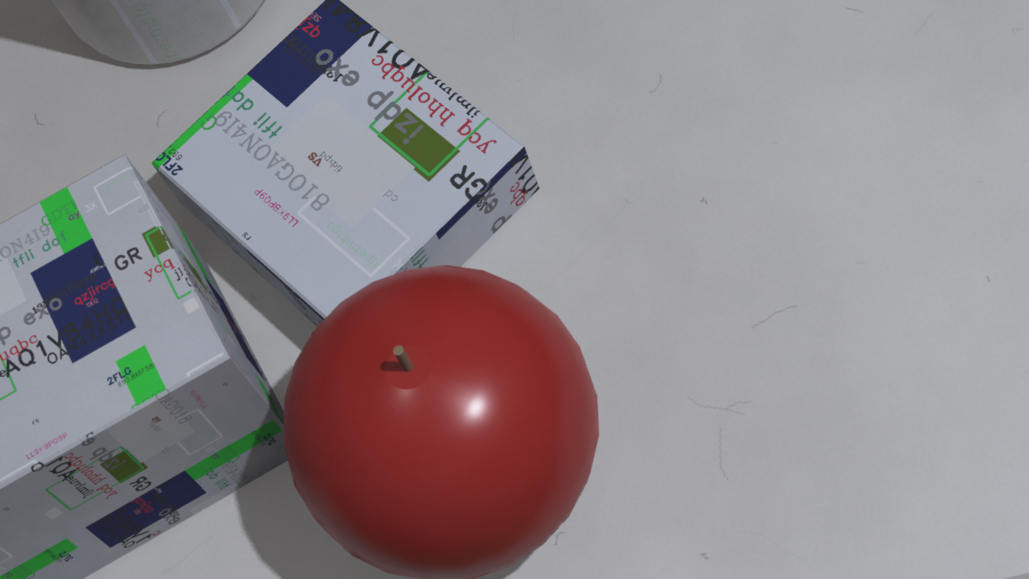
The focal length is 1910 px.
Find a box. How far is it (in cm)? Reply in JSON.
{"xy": [345, 165], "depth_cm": 53.7}
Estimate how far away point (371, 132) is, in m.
0.540
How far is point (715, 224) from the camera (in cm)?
53.9
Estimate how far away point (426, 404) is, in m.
0.451
